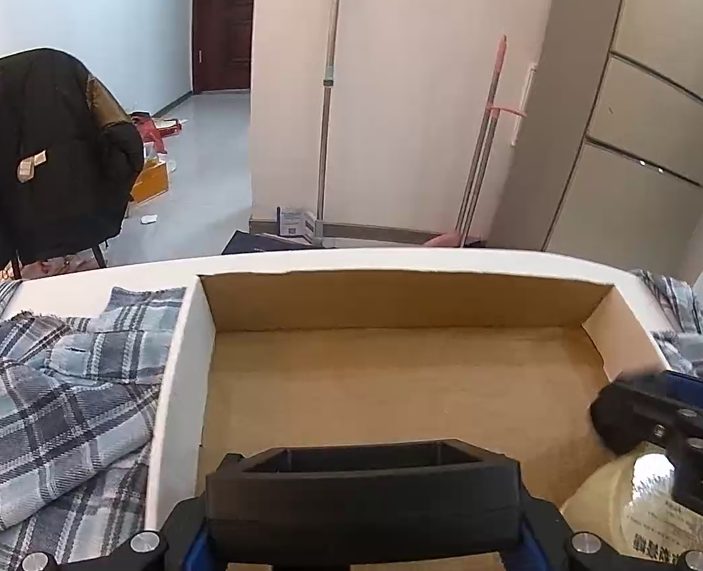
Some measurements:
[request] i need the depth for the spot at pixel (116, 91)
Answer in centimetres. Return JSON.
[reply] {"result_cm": 230.2}
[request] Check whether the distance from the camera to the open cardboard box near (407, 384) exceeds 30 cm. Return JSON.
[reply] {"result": false}
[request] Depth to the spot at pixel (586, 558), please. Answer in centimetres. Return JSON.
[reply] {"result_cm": 5.6}
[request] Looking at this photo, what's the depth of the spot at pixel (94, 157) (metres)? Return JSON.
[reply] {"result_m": 0.980}
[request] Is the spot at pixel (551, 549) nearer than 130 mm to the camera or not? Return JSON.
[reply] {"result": true}
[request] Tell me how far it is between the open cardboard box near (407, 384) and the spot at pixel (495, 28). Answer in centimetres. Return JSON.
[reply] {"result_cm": 137.7}
